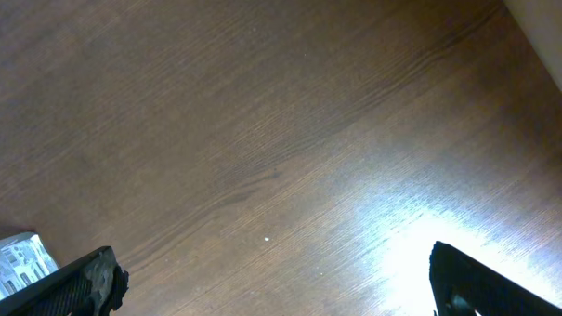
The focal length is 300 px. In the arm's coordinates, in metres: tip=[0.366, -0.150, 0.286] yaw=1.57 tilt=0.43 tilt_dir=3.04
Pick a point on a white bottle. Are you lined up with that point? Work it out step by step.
White bottle: pixel (11, 262)
Spot straight below the gripper: (252, 181)
Offset right in the picture ≈ -0.267 m
Offset up in the picture ≈ -0.087 m
Picture right, in the arm's axes = (cos(yaw), sin(yaw)) = (cos(1.57), sin(1.57)) = (0.001, 1.000)
Picture up, in the arm's axes = (-sin(yaw), cos(yaw)) = (-1.000, 0.001)
Move = offset right · picture right + offset up · picture up = -0.267 · (0.001, 1.000) + (-0.087) · (-1.000, 0.001) = (0.087, -0.267) m
Goal = tip + move = (0.366, -0.150) + (0.087, -0.267) = (0.453, -0.417) m
Distance to move = √(0.087² + (-0.267)²) = 0.281 m
Lined up (within 0.02 m)? 0.281 ≥ 0.02, so no
